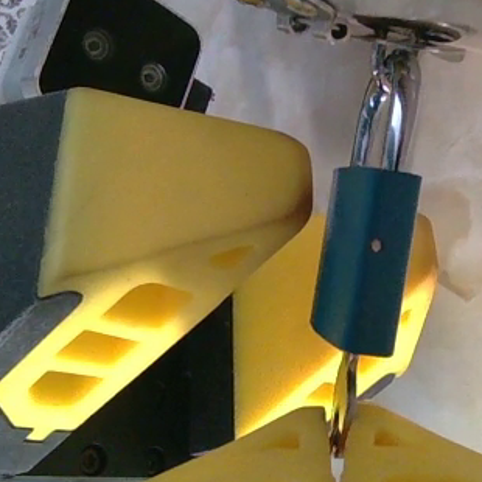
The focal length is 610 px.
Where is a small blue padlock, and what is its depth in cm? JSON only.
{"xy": [370, 258], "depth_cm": 8.8}
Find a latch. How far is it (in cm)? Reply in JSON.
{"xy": [397, 31], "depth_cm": 8.4}
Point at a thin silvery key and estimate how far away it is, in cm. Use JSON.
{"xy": [341, 405], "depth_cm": 9.0}
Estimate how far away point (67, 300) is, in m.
0.082
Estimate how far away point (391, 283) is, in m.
0.090
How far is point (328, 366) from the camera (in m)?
0.123
